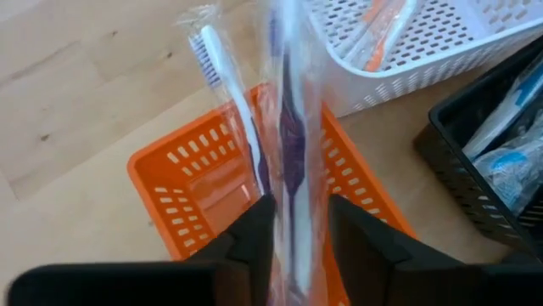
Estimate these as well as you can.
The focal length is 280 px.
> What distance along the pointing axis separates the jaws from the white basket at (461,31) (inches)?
About 6.5 inches
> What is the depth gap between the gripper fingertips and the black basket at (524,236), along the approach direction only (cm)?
About 3.1 centimeters
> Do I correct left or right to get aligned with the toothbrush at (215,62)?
Left
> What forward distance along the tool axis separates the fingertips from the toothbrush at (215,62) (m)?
About 0.056 meters
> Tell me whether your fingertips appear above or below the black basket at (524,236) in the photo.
Above
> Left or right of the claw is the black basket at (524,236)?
Right
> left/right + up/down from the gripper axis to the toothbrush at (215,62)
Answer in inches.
1.6 inches to the left and 2.1 inches up
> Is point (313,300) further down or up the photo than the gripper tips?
Down
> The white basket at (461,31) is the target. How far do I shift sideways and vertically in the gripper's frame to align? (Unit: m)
0.153 meters to the right and 0.077 meters up
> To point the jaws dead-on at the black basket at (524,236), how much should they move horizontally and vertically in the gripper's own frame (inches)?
5.1 inches to the right and 1.5 inches down
